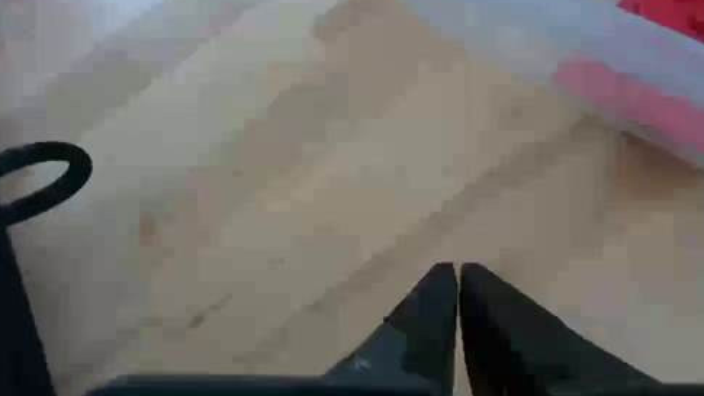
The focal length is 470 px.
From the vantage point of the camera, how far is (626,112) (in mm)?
152

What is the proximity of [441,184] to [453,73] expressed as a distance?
47 millimetres

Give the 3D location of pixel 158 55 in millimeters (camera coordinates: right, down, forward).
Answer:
(-91, -68, 234)

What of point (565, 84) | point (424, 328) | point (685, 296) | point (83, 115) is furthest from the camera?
point (83, 115)

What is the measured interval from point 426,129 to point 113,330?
0.145 metres

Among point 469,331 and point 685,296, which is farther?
point 685,296

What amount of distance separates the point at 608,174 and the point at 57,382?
0.220m

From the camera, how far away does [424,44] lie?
0.190m

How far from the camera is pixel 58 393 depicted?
0.191 meters

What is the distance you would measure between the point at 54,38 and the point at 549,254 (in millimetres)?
268

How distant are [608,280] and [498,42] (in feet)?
0.322

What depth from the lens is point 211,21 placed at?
23.1 cm

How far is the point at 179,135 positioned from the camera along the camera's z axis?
214 mm

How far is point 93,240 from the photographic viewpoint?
0.689ft

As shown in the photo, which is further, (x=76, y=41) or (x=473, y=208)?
(x=76, y=41)

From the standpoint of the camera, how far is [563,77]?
0.165 meters

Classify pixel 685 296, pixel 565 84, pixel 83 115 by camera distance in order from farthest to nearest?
pixel 83 115
pixel 565 84
pixel 685 296

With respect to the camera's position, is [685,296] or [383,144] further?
[383,144]

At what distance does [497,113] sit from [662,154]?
0.058 meters

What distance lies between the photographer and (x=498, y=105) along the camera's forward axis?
0.562 ft

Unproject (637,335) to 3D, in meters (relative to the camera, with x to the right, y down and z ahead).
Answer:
(0.087, 0.042, 0.134)

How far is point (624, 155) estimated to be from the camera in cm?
15.1

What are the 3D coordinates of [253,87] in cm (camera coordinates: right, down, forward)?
(-4.2, -4.8, 21.0)
